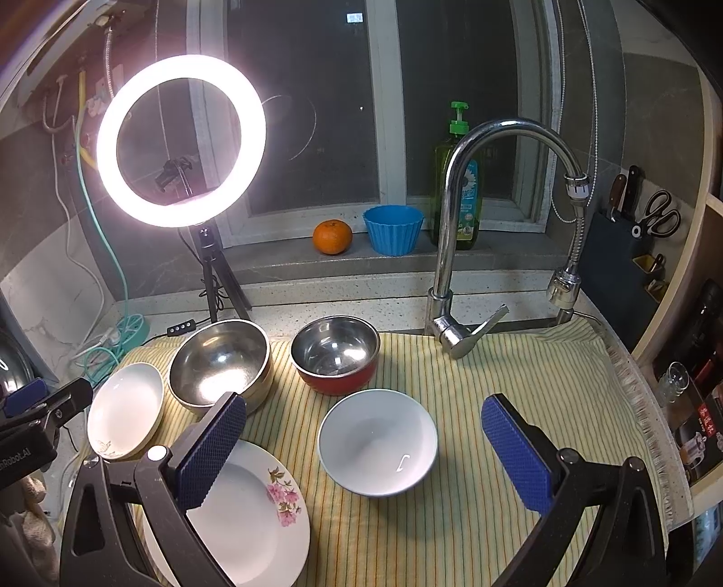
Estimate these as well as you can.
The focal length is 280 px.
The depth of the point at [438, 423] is 300 millimeters.
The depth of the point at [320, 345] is 369 millimeters.
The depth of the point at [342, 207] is 562 millimeters.
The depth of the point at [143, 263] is 484 millimeters.
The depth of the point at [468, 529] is 199 millimeters.
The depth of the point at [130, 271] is 493 millimeters.
